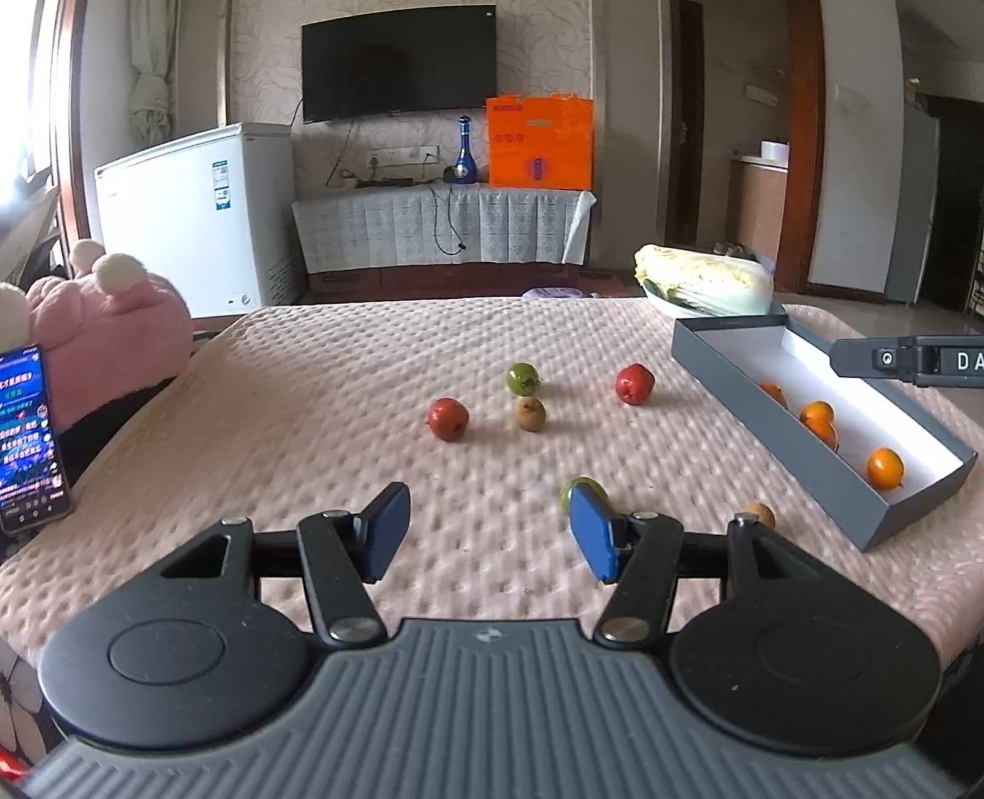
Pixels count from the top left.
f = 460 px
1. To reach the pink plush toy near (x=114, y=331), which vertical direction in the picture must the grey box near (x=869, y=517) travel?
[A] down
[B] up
[B] up
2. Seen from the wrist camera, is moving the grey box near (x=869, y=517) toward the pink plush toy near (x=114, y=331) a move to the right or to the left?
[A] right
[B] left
[B] left
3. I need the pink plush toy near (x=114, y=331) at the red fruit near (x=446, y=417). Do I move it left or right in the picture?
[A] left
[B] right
[B] right
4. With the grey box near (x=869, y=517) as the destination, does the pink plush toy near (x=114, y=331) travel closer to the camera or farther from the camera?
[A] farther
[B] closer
[B] closer
